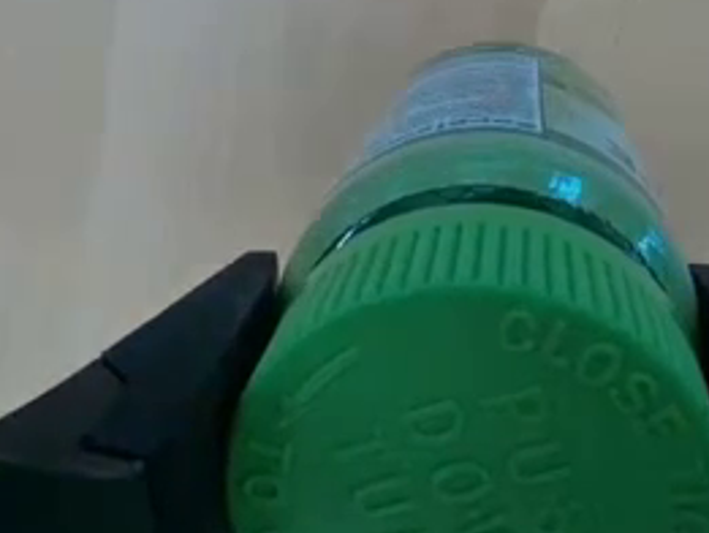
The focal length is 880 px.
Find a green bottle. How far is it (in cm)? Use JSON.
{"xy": [482, 479], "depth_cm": 7.4}
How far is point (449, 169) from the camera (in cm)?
9.0
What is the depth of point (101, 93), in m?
0.196
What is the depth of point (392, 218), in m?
0.083
